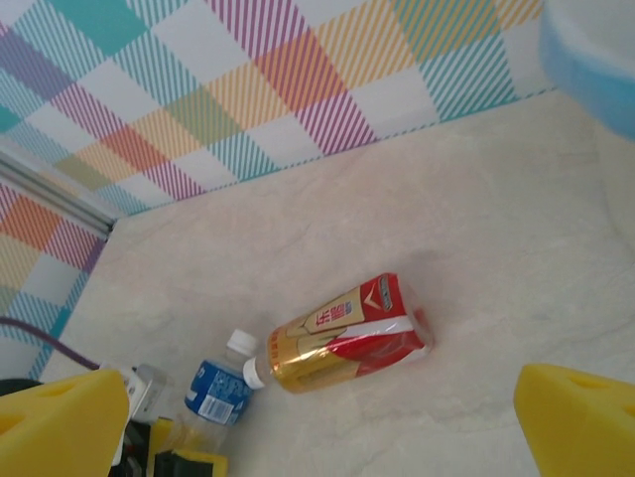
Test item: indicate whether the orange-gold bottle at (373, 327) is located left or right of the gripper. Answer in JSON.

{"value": "right"}

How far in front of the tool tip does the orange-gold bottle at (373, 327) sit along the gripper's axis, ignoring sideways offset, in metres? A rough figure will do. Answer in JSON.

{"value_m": 0.18}

